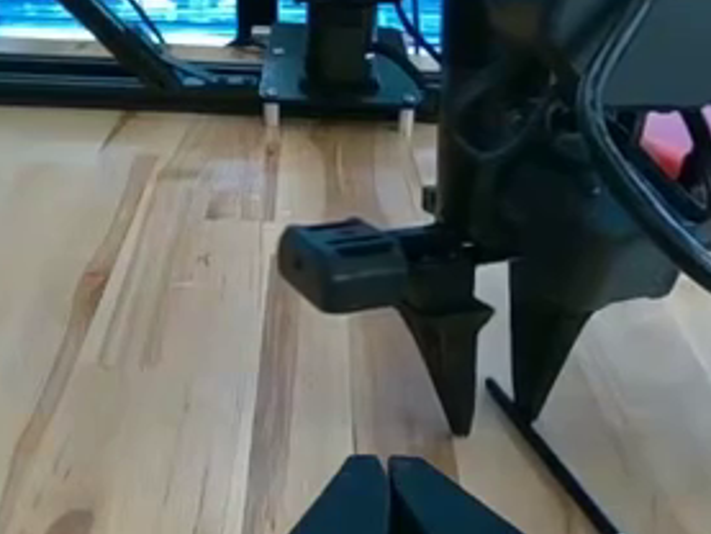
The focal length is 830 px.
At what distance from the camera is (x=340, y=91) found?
675 millimetres

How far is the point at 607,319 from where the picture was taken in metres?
0.458

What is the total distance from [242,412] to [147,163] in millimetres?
277

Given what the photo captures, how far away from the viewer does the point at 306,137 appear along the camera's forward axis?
2.129 ft

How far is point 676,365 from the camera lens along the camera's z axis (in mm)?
424

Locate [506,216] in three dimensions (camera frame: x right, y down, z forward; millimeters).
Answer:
(55, -18, 308)

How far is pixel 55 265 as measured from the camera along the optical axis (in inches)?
18.35

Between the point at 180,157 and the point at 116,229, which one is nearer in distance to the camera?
the point at 116,229

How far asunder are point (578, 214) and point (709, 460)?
152 millimetres

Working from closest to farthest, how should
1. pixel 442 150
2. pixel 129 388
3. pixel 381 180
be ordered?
pixel 442 150
pixel 129 388
pixel 381 180

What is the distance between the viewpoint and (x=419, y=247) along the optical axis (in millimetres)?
331

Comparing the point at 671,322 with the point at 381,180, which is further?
the point at 381,180

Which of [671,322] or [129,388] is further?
[671,322]

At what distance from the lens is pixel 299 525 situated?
8.0 cm

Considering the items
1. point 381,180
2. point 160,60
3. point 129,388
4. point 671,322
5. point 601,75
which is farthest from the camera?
point 160,60

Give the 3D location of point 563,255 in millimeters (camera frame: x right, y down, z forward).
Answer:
(72, -3, 293)

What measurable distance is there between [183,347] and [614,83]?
0.249m

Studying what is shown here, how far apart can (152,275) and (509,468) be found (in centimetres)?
22.6

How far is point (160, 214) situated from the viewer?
0.527m

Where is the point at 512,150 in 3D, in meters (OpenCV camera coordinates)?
(0.054, -0.040, 0.298)

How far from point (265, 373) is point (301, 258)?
91mm

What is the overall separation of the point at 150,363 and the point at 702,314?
29.9 cm

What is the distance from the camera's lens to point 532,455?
0.360 meters
